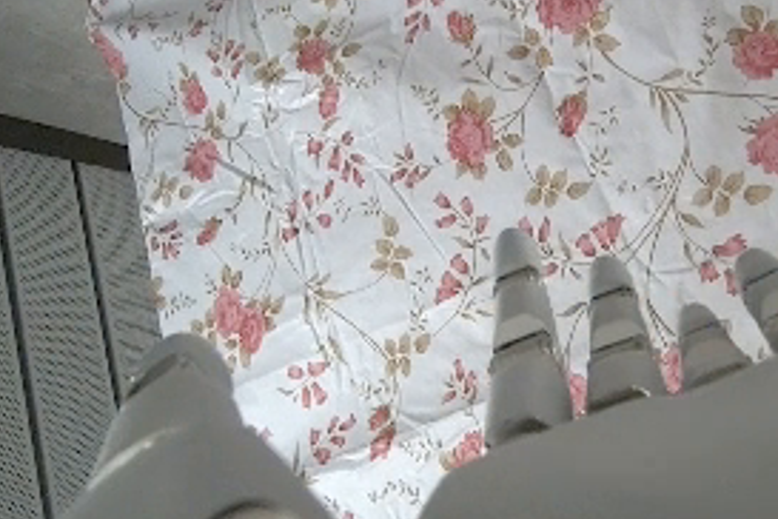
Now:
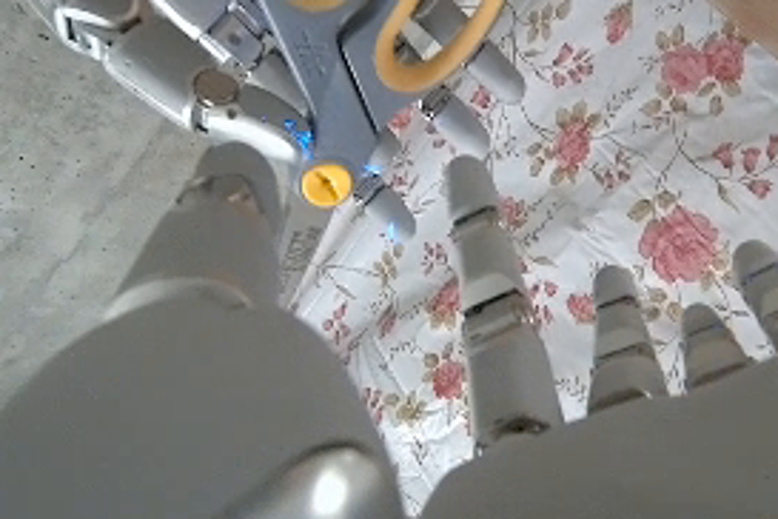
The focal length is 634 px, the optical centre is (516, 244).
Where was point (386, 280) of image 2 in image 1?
out of view
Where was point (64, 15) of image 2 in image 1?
out of view
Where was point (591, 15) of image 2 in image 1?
out of view
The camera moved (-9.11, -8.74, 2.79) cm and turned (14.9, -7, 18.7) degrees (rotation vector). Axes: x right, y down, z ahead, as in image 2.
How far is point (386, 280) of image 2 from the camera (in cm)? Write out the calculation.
In image 1: out of view, so can't triangulate
Depth ≈ 93.3 cm
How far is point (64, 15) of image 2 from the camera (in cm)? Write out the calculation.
In image 1: out of view, so can't triangulate
Depth ≈ 18.6 cm
